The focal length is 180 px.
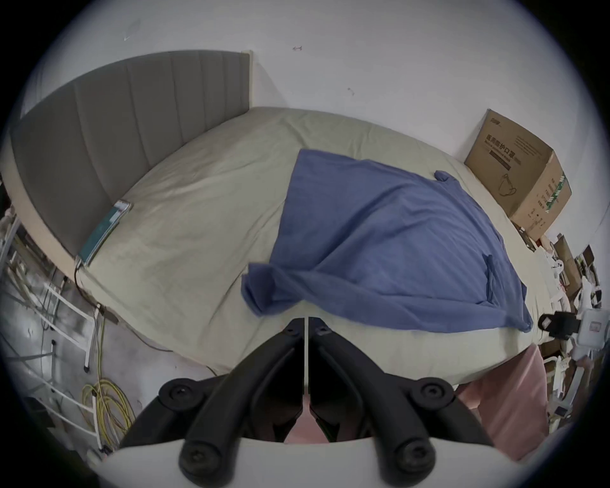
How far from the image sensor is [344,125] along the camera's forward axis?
701 millimetres

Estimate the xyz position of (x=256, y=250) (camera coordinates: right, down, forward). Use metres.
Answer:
(-0.064, 0.007, 0.233)

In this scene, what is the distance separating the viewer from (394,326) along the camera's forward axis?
0.18 metres

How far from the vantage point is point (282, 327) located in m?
0.17

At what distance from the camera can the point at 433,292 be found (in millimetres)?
220

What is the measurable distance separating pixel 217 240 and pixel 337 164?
333 millimetres

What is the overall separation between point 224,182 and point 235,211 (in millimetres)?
97

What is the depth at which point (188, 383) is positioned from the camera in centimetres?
4.8

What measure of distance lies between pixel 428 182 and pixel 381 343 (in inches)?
19.14

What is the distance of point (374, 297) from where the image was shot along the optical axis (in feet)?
0.63

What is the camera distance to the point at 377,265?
233 millimetres

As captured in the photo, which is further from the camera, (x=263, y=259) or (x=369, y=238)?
(x=369, y=238)

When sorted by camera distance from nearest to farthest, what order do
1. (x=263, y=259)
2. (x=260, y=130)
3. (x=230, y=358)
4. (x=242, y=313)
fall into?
(x=230, y=358), (x=242, y=313), (x=263, y=259), (x=260, y=130)

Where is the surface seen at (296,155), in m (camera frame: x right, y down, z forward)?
(-0.023, -0.228, 0.422)

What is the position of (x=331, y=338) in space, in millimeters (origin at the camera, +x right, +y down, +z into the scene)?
(13, 46, 81)

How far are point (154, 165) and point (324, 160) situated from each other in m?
0.48

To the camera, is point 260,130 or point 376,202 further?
point 260,130

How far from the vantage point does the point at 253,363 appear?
6.2 centimetres

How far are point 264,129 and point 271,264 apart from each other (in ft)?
1.83

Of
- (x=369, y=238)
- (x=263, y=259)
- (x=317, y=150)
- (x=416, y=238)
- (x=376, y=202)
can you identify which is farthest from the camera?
(x=317, y=150)

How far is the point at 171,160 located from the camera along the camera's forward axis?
0.38 meters

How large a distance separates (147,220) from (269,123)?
583mm

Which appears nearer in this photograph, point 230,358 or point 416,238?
point 230,358
